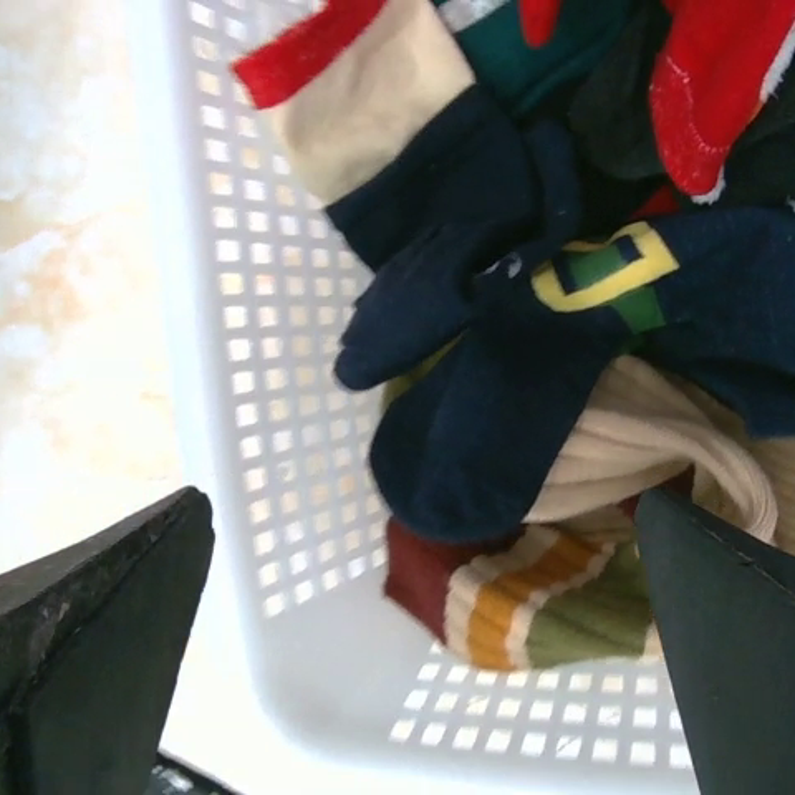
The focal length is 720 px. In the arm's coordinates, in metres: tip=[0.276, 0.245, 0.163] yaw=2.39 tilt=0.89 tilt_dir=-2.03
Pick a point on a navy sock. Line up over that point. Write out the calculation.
Navy sock: pixel (524, 348)
Going straight down, the gripper lands at: (501, 467)
Offset right in the image ≈ 0.003 m
Offset up in the image ≈ 0.035 m
Image right, in the arm's axes = (cos(yaw), sin(yaw)) = (cos(2.39), sin(2.39)) = (-0.731, 0.683)
Image up, in the arm's axes = (-sin(yaw), cos(yaw)) = (-0.683, -0.731)
Move = offset right * image right + offset up * image up = 0.003 * (-0.731, 0.683) + 0.035 * (-0.683, -0.731) = (-0.026, -0.024) m
Target = tip + move = (0.276, 0.245) + (-0.026, -0.024) = (0.250, 0.221) m
Length of the move = sqrt((-0.026)^2 + (-0.024)^2) = 0.035 m
Already lined up (within 0.02 m)? 0.035 >= 0.02, so no
